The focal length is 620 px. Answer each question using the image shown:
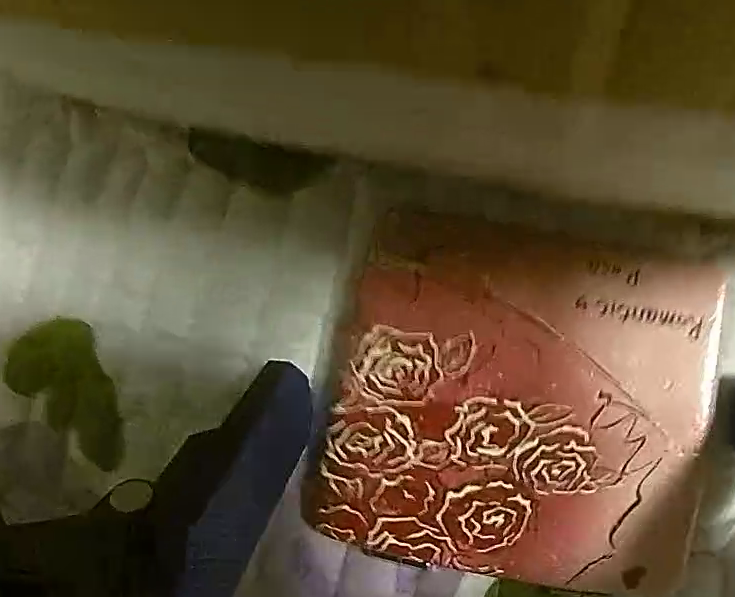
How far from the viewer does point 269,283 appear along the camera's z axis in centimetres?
13.3

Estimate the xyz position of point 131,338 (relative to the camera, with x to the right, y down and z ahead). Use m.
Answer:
(-0.056, 0.011, 0.139)

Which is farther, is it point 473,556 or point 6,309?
point 6,309

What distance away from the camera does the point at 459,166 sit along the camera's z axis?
104 millimetres

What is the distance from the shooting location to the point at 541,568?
10.2cm

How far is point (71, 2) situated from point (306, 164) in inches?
2.81

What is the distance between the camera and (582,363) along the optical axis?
0.346 ft

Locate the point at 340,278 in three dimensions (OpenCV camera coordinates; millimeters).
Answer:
(-6, -4, 129)

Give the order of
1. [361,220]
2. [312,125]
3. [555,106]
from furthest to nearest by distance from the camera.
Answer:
[361,220]
[312,125]
[555,106]

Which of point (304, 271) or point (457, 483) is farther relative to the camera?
point (304, 271)

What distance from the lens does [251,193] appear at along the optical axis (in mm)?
137

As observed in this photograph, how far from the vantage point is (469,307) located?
0.368 feet

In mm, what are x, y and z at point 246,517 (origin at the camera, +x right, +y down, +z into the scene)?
(-20, 34, 92)

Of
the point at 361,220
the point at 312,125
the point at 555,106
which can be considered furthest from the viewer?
the point at 361,220

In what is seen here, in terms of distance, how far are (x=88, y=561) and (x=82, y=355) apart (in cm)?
7.7

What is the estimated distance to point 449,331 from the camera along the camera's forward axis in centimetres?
11.2

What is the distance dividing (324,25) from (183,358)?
0.09 metres

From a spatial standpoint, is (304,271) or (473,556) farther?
(304,271)

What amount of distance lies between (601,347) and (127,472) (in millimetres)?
107

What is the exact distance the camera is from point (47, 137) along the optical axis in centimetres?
15.1

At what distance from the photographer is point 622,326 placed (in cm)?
10.5

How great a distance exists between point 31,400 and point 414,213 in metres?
0.11

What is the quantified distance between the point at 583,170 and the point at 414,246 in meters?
0.04
